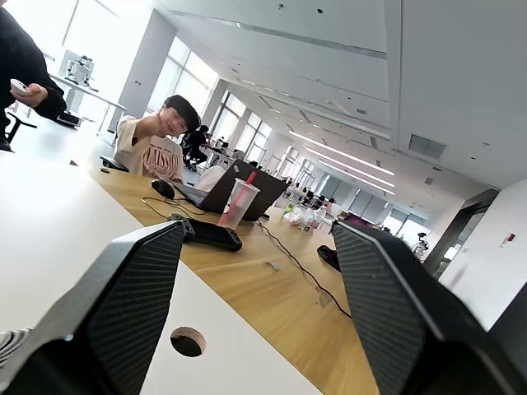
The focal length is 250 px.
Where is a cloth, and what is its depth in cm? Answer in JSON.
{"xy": [154, 156], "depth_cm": 135.8}
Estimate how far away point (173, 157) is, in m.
1.486
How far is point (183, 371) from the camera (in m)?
0.284
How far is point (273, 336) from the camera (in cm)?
42.8
